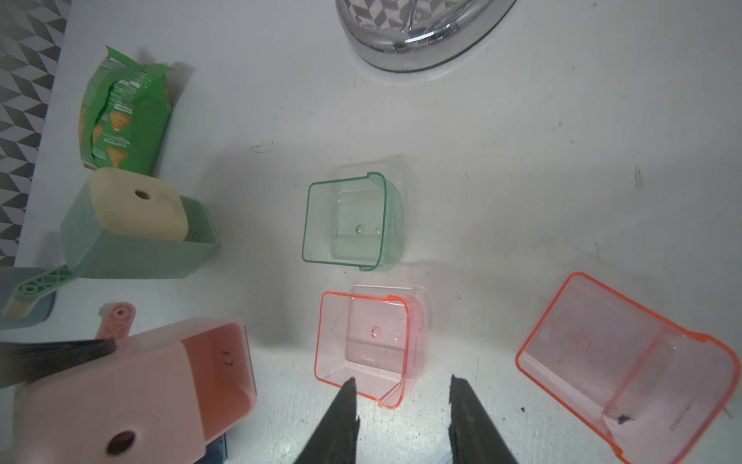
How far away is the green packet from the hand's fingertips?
36.8 cm
